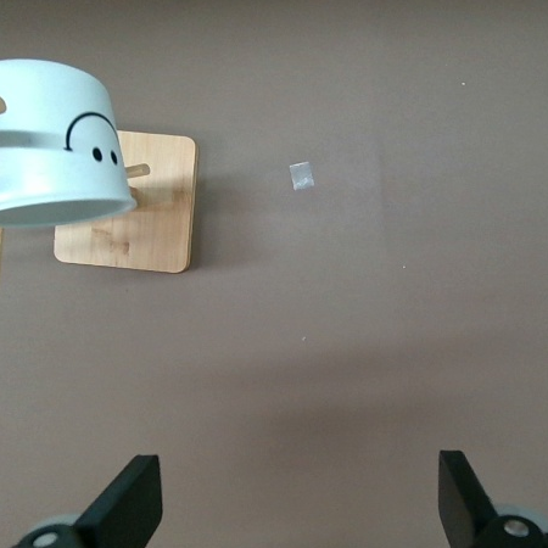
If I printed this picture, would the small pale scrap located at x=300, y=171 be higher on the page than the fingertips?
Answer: Yes
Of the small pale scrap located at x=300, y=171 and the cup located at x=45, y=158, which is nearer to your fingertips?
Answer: The cup
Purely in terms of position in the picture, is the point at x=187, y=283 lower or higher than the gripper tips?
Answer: Higher
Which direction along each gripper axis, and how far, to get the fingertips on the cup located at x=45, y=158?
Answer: Left by 16.1 cm / up by 12.7 cm / forward by 12.7 cm
